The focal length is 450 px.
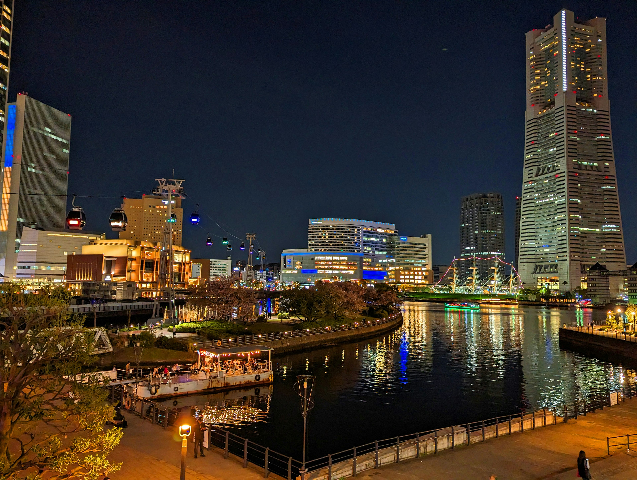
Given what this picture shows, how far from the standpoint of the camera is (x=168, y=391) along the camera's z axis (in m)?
32.3

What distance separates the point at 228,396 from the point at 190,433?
2041cm

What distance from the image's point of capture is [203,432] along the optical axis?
61.5 feet

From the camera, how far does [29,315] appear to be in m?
12.5

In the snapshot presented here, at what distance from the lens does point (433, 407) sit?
111 feet

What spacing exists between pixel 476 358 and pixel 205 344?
1273 inches

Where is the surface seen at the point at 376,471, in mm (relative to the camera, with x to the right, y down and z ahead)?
(2174, 8616, 16828)

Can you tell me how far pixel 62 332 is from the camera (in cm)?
1288

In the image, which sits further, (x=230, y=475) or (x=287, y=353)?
(x=287, y=353)

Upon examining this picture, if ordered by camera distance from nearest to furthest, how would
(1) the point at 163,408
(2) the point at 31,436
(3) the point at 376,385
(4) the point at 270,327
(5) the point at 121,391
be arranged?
(2) the point at 31,436, (1) the point at 163,408, (5) the point at 121,391, (3) the point at 376,385, (4) the point at 270,327

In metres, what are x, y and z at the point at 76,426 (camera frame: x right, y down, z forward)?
(-10.55, 8.11, 19.73)

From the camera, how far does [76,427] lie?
689 inches

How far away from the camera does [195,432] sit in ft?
59.1

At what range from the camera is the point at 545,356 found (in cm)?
5709

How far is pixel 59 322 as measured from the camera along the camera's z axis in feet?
42.3

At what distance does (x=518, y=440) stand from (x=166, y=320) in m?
52.4

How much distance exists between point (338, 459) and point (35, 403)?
14803mm

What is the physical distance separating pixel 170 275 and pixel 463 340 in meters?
45.6

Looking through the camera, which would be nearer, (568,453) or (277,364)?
(568,453)

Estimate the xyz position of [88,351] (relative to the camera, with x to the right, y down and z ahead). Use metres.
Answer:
(-6.38, 3.10, 12.57)

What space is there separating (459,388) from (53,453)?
3503 centimetres

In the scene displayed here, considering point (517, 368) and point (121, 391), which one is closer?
point (121, 391)

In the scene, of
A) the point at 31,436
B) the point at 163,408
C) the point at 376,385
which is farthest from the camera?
the point at 376,385
